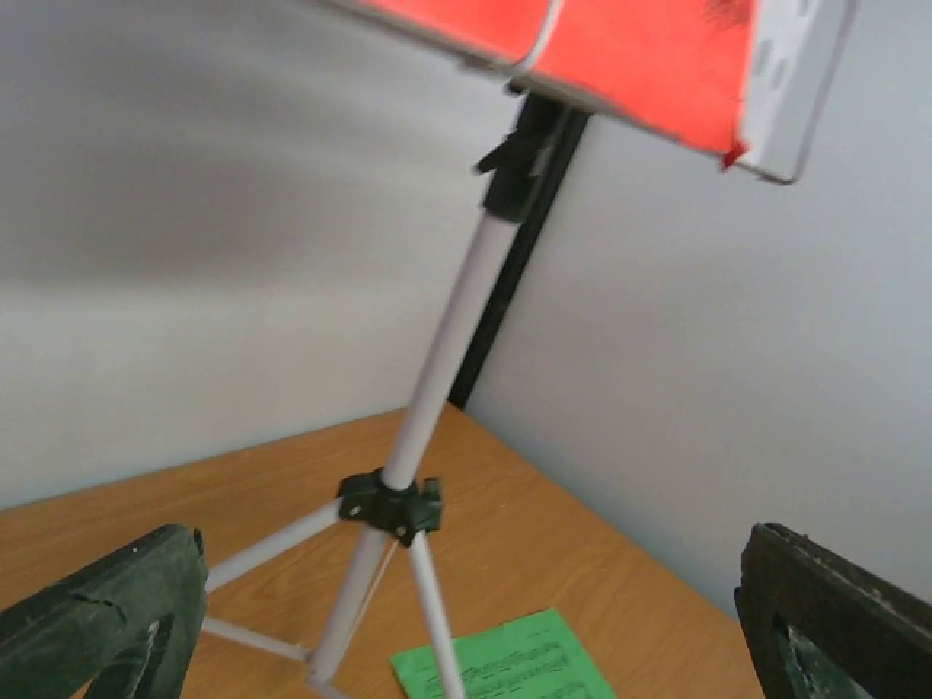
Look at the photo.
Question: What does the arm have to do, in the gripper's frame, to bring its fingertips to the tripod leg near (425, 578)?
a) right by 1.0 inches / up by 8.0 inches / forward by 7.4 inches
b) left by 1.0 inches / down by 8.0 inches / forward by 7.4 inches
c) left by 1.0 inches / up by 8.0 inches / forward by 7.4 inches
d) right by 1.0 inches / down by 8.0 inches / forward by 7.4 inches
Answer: b)

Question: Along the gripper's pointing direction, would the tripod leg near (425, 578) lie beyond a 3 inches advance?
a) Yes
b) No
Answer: a)

